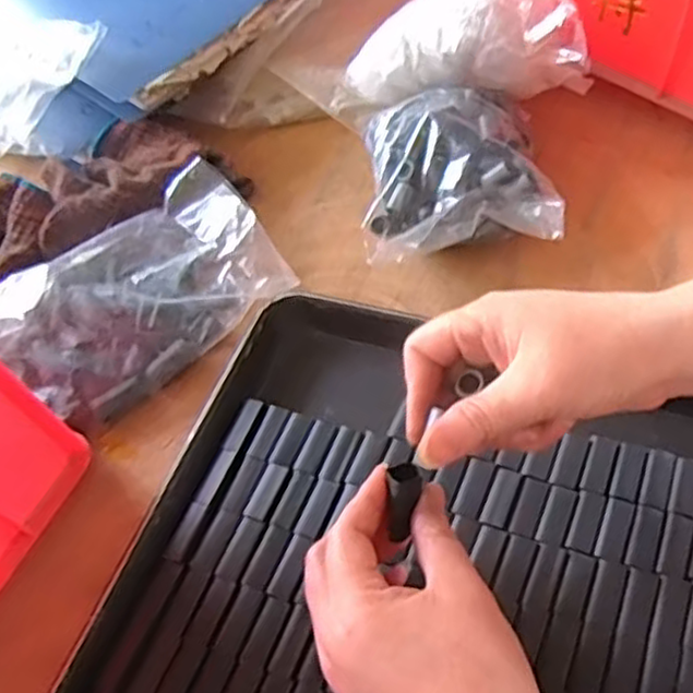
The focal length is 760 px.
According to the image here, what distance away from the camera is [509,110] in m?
0.496

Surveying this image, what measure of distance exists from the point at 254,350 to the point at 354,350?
58mm

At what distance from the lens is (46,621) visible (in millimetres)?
425

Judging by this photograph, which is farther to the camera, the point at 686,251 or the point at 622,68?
the point at 622,68

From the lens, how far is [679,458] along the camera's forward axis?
0.374 m

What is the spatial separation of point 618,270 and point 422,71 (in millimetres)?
189

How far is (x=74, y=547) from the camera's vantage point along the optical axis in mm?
443

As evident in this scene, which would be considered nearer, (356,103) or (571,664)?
(571,664)

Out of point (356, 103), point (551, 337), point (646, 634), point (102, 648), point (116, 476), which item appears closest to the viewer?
point (551, 337)

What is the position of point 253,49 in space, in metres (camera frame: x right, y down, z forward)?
(-0.067, -0.225, 0.595)

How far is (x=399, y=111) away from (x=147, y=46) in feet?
0.648

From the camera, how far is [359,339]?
463 mm

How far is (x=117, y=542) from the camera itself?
0.439 metres

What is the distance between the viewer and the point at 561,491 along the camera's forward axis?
376 mm

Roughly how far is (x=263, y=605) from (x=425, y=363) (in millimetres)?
145

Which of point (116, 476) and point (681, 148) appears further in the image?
point (681, 148)

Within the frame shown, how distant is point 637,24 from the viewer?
0.489 meters

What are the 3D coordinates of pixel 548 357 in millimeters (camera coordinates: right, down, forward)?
(81, 4, 296)

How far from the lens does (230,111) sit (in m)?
0.596

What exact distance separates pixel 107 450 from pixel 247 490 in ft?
0.327

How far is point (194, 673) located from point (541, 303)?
0.234 m

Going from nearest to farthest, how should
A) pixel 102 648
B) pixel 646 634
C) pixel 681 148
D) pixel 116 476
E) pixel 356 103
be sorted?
pixel 646 634 < pixel 102 648 < pixel 116 476 < pixel 681 148 < pixel 356 103

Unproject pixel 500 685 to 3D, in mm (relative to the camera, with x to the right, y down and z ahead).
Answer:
(58, 128, 281)
